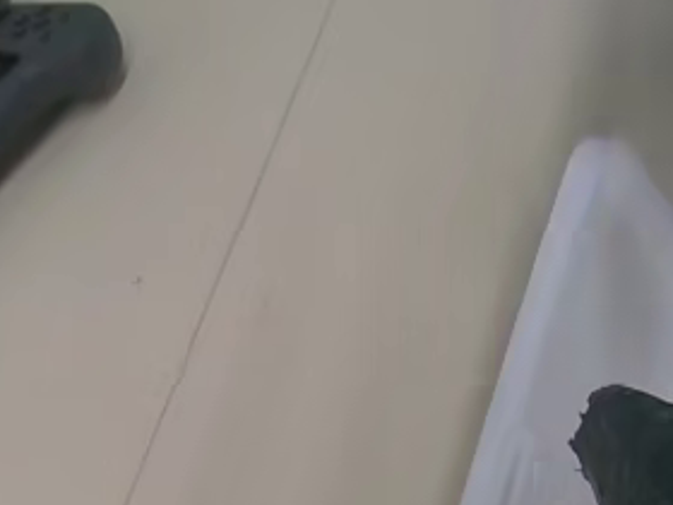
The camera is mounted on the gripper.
* **the spot at (320, 407) to the spot at (308, 489) straight line (inches):** 1.2
* **farther from camera (the spot at (111, 270) vs the spot at (320, 407)):** spot at (111, 270)
* **the spot at (6, 51) depth value (inches):** 16.8
* **depth of the spot at (308, 489) (inches):** 11.6
* **the spot at (414, 390)/the spot at (554, 32) farther from lens:** spot at (554, 32)
* **camera range to the spot at (49, 39) (inches):** 16.7
* **distance from the spot at (414, 390) to the spot at (111, 270) (inches):** 5.6
